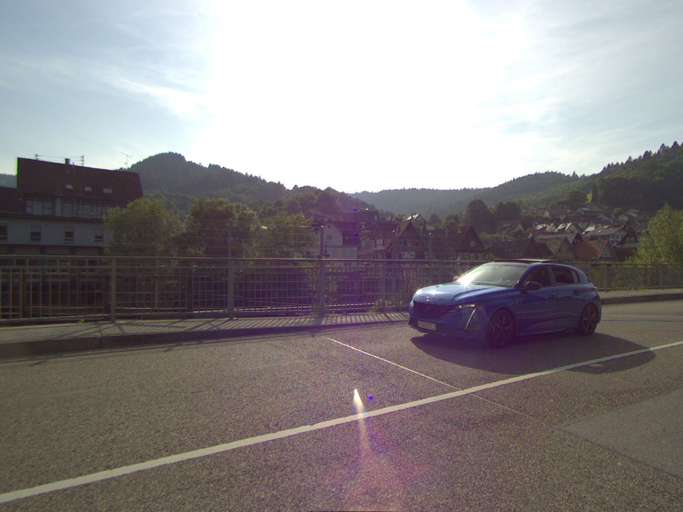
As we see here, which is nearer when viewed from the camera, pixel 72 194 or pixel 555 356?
pixel 555 356

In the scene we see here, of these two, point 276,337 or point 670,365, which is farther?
point 276,337

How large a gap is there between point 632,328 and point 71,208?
60288mm

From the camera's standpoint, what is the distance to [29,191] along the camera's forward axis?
55.4 m

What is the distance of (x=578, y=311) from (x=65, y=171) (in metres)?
69.0

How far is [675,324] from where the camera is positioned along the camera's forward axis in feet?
31.4

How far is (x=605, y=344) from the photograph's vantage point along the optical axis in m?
7.21

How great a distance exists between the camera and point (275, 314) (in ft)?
35.2

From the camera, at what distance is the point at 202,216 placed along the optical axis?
46966 millimetres

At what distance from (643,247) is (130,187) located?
63.9m

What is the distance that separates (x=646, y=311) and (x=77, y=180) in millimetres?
67491

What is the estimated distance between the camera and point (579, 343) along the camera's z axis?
24.0 feet

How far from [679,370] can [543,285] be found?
252cm

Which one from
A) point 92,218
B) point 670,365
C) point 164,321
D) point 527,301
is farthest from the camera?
point 92,218

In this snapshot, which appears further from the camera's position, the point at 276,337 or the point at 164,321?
the point at 164,321

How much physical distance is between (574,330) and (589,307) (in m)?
0.64

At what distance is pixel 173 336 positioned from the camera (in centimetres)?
724

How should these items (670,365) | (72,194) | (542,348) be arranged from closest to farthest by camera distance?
1. (670,365)
2. (542,348)
3. (72,194)

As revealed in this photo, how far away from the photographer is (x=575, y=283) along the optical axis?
833 cm

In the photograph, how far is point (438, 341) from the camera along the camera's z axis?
723 centimetres

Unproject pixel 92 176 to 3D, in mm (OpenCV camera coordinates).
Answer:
(-35959, -11112, 62190)

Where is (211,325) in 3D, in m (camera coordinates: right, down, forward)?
(-2.46, 1.27, 8.02)

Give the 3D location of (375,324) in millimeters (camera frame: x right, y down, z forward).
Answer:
(728, 1417, 9026)
